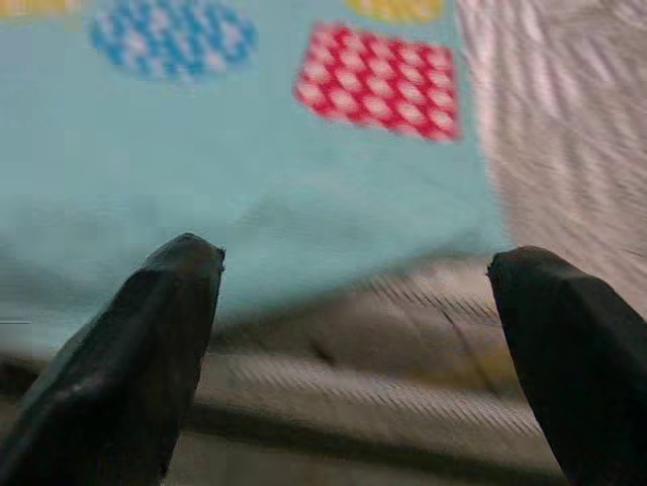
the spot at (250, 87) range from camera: 352 millimetres
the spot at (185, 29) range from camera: 388 millimetres
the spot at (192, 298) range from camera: 78 millimetres
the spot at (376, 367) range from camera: 285 millimetres
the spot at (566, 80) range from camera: 465 millimetres
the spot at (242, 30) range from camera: 403 millimetres
